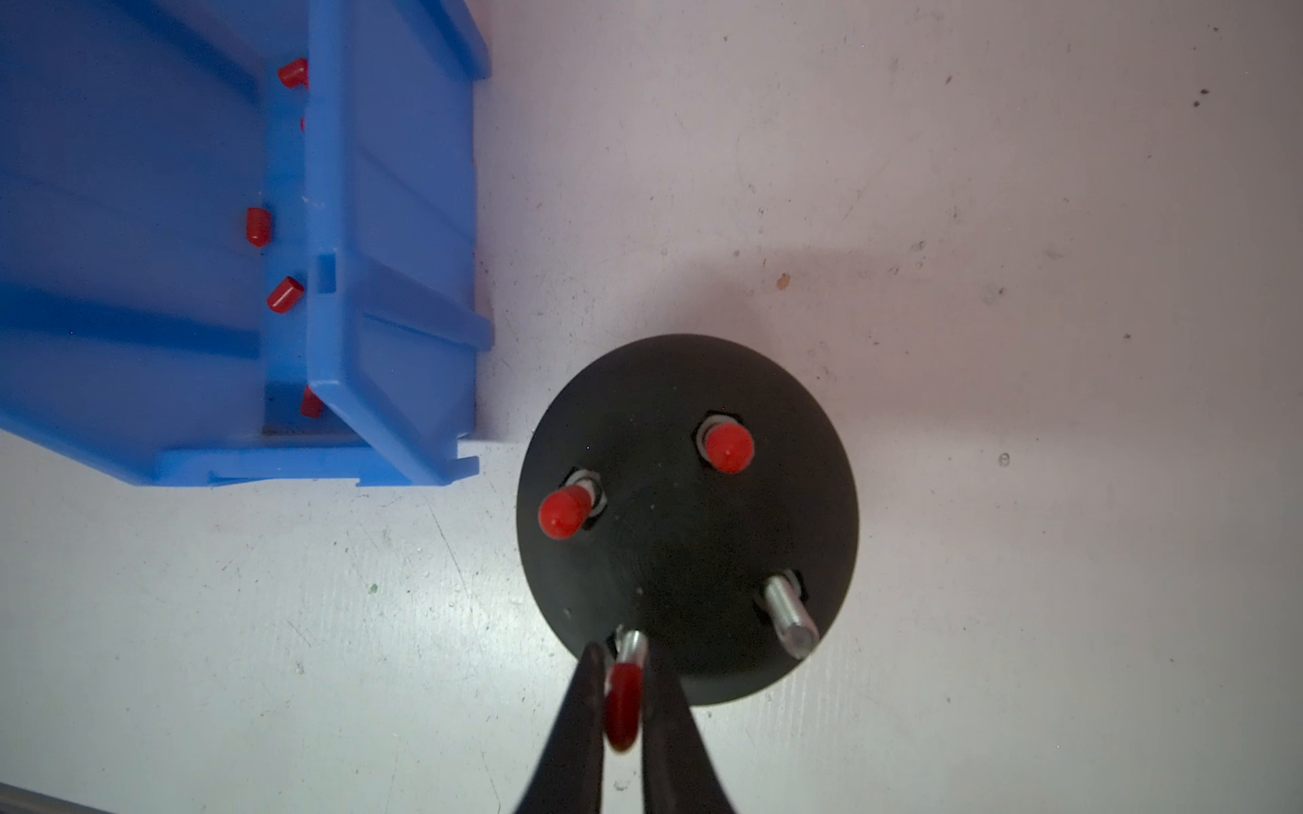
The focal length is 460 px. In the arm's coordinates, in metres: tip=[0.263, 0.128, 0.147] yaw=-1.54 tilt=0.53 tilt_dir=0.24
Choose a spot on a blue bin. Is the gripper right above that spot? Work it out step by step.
Blue bin: at (156, 371)
Where the gripper would land: (644, 618)
Gap right in the image ≈ -0.235 m
Gap up in the image ≈ 0.070 m
Image right, in the arm's axes = (cos(yaw), sin(yaw)) = (cos(-1.54), sin(-1.54)) = (0.031, -1.000)
Image up, in the arm's axes = (-sin(yaw), cos(yaw)) = (1.000, 0.031)
Move = gap right × image right + gap up × image up = -0.235 × (0.031, -1.000) + 0.070 × (1.000, 0.031) = (0.063, 0.237) m
Target = tip + move = (0.263, 0.128) + (0.063, 0.237) = (0.326, 0.365) m
Length of the move = √(0.063² + 0.237²) = 0.245 m
Lined up (within 0.02 m)? 0.245 ≥ 0.02, so no
